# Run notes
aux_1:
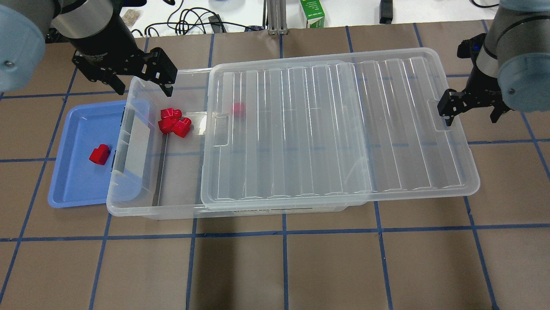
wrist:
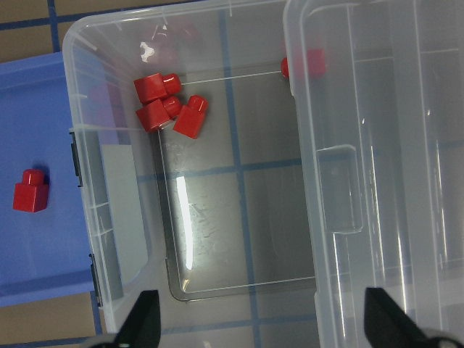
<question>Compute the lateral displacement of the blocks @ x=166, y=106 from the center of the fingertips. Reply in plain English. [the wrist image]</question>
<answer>Best guess: 10.5 cm left.</answer>
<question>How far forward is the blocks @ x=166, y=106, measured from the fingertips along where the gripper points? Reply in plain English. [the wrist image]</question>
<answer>30.5 cm more.</answer>
